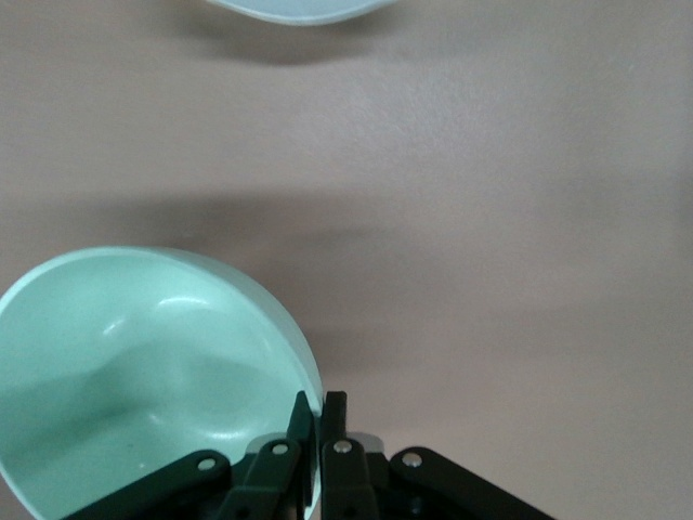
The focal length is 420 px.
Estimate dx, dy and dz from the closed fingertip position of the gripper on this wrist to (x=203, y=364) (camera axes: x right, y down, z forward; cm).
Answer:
(-6.0, -1.0, 3.8)

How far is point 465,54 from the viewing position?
21.7 cm

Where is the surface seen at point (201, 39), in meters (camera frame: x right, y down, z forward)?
(-0.074, -0.111, 0.207)

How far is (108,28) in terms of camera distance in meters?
0.203

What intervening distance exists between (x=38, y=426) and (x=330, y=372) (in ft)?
0.461

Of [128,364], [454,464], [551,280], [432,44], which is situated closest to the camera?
[454,464]

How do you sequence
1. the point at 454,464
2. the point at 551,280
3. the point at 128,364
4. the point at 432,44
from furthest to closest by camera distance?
1. the point at 551,280
2. the point at 432,44
3. the point at 128,364
4. the point at 454,464

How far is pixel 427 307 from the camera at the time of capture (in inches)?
9.64

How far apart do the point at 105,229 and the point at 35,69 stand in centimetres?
8.3

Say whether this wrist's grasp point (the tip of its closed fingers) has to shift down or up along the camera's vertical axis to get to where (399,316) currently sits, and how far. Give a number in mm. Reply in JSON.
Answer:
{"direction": "up", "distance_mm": 28}

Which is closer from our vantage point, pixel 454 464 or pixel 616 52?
pixel 454 464

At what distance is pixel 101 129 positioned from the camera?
21.3cm

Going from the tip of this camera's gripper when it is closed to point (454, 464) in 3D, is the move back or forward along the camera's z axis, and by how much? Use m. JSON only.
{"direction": "back", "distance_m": 0.057}

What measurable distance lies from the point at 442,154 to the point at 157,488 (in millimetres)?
196

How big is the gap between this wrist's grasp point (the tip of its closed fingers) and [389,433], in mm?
113

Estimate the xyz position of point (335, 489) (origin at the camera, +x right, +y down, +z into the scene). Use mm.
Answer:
(-3, 50, 92)

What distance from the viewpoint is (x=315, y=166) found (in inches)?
8.84

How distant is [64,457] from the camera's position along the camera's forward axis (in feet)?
0.550

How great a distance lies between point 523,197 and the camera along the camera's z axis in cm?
23.5

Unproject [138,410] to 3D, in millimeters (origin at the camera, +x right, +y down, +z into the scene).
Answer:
(-99, 70, 195)

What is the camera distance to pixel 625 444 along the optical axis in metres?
0.272

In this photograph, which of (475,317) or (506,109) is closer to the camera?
(506,109)

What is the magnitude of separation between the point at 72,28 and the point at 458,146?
7.98 inches

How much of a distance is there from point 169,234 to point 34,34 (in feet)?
0.372

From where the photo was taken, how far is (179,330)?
197 mm

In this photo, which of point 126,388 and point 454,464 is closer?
point 454,464

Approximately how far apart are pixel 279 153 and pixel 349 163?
37mm
